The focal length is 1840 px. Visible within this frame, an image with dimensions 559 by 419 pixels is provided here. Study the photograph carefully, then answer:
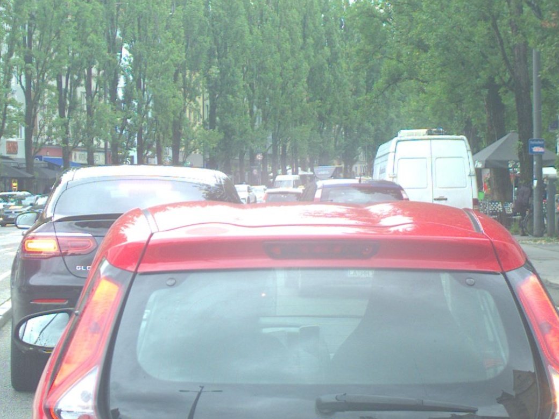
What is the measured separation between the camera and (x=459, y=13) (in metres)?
52.4

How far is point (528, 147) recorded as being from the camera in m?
57.4

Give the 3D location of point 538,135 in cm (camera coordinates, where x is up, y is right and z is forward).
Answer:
(215, 758, 5440)

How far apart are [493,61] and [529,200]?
4766mm

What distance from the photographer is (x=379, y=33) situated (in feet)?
260

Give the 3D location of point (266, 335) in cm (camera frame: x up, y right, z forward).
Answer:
(-37, -4, 541)

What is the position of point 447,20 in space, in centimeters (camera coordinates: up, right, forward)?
(541, 483, 5332)

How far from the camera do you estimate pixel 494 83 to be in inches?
2098

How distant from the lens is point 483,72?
53743 millimetres

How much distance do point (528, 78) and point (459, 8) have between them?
10.3 meters

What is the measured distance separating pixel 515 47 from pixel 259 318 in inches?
1985

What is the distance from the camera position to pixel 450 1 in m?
49.7

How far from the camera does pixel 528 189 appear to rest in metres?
62.1

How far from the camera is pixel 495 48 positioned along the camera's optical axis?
52848 millimetres

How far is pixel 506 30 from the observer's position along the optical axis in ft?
176
